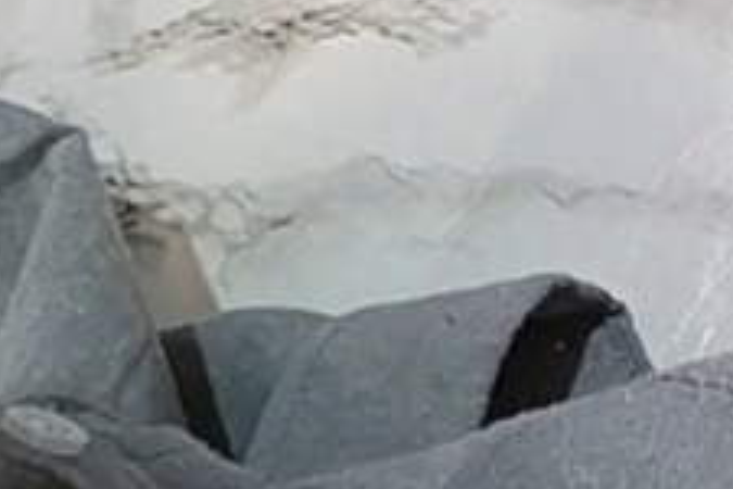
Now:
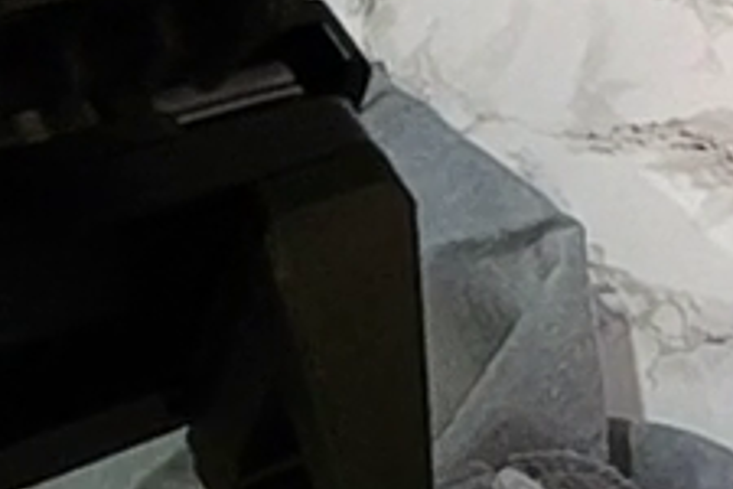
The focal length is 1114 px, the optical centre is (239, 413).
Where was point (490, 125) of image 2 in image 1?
[15, 76]
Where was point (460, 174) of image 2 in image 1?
out of view
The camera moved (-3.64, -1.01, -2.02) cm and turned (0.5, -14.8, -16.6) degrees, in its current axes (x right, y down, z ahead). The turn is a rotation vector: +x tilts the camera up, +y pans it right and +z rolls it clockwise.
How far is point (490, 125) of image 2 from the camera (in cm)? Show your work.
In image 1: (15, 76)
Lens distortion: too large to triangulate
Depth ≈ 37.0 cm
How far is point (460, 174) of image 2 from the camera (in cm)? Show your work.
In image 1: out of view, so can't triangulate
Depth ≈ 27.9 cm
